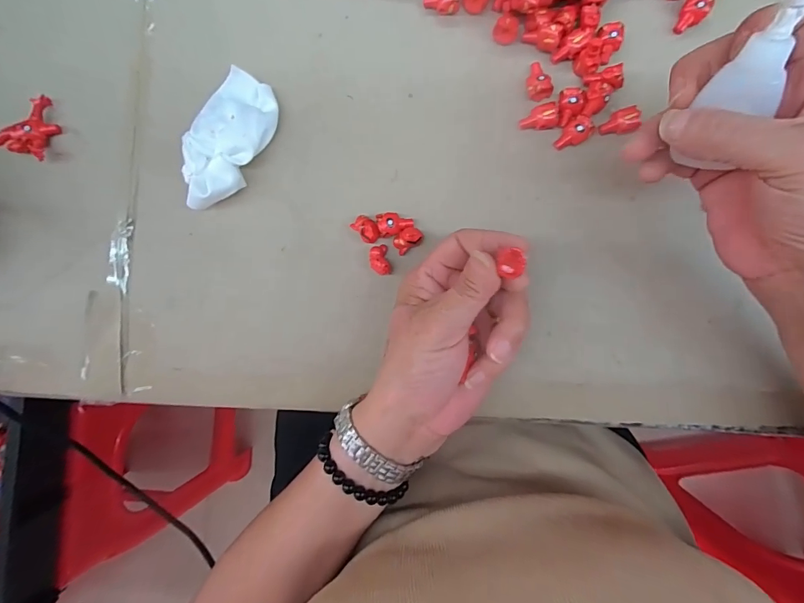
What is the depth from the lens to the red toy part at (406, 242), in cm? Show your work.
Opposite edges: (395, 248), (420, 230)
Actual size parallel to the image plane ≈ 2.1 cm
Apparent size = √((420 − 395)² + (248 − 230)²) = 31 px
Focal length ≈ 400 px
Depth = focal length × actual size ÷ apparent size = 400 × 2.1 ÷ 31 = 27.1 cm
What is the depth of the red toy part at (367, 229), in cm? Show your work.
Opposite edges: (356, 218), (378, 240)
Actual size parallel to the image plane ≈ 2.2 cm
Apparent size = √((378 − 356)² + (240 − 218)²) = 31 px
Depth = focal length × actual size ÷ apparent size = 400 × 2.2 ÷ 31 = 28.4 cm
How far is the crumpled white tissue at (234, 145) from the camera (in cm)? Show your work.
Opposite edges: (264, 83), (188, 206)
Actual size parallel to the image plane ≈ 10.1 cm
Apparent size = √((264 − 188)² + (206 − 83)²) = 145 px
Depth = focal length × actual size ÷ apparent size = 400 × 10.1 ÷ 145 = 27.9 cm
